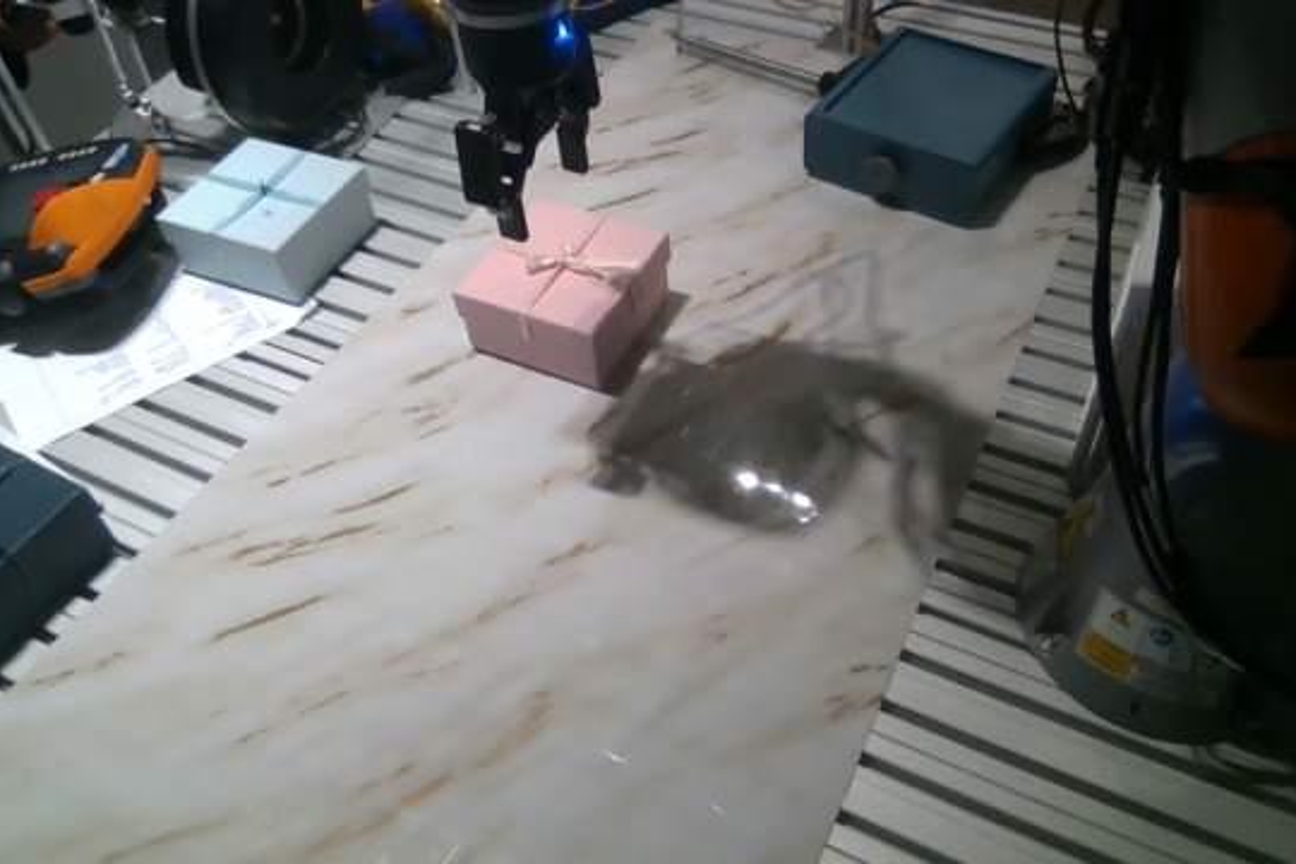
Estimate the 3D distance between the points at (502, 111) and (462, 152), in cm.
3.9
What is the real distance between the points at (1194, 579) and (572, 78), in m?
0.551
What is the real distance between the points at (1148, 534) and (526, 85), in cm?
48.9
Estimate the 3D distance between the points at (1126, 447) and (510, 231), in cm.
44.5
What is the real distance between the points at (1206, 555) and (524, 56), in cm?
52.5
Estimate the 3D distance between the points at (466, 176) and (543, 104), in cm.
7.7
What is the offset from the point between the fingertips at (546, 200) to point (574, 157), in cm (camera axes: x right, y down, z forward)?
2.0, -3.7, 1.6
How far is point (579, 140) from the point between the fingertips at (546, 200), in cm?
5.2
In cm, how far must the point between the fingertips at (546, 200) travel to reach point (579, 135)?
5.5
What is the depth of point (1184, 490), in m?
0.669
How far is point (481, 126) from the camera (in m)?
0.724
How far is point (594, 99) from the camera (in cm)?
83.2
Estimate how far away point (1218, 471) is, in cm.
66.2
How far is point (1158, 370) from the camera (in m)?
0.702
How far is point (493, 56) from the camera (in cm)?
71.1
